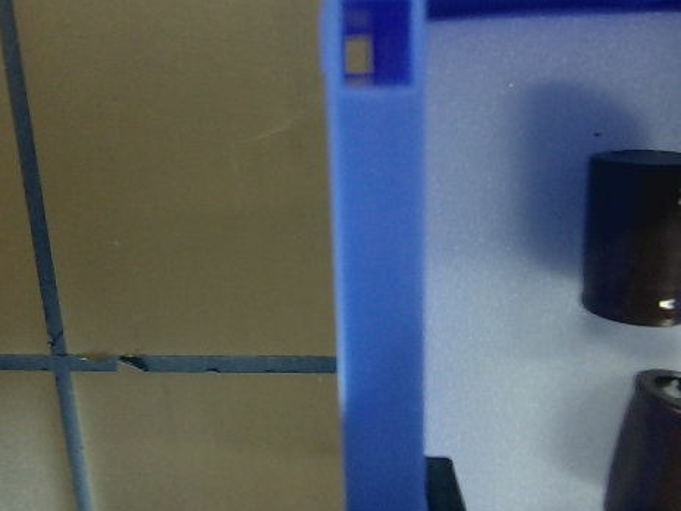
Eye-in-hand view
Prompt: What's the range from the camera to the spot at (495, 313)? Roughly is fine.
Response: 33 cm.

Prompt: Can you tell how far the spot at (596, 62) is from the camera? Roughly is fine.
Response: 29 cm.

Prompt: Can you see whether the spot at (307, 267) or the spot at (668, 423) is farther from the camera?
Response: The spot at (307, 267).

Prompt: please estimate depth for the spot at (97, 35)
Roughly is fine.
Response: 36 cm.

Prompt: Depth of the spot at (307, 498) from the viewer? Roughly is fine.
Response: 40 cm.

